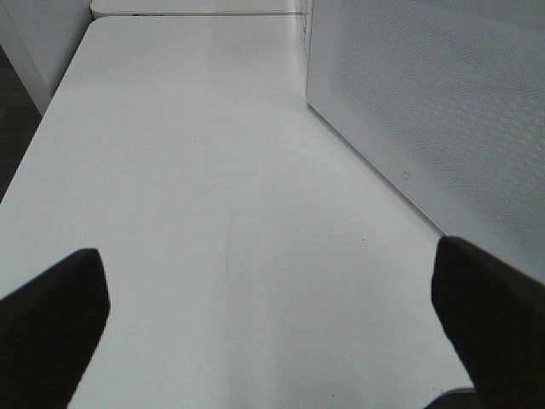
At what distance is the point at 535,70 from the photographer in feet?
0.891

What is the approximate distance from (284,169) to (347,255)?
12.8 centimetres

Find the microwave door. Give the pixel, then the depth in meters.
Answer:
(434,112), 0.361 meters

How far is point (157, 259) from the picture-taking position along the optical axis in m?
0.413

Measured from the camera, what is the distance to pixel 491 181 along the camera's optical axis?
0.337 m

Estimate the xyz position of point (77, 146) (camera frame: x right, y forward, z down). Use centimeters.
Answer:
(-23.4, 51.2, -4.8)

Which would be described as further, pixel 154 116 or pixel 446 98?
pixel 154 116

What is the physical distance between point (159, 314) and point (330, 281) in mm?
159

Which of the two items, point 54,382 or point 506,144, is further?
point 506,144

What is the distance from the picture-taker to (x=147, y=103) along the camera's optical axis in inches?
22.12

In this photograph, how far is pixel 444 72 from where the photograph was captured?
335mm

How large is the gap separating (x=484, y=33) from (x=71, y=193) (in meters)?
0.420

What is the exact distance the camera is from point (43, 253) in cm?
41.7

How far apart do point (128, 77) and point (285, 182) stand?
0.292m

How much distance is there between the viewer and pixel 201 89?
0.579 meters

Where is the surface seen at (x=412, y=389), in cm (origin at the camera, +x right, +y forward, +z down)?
(11.3, 33.8, 16.2)

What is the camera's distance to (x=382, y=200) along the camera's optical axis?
45.7cm
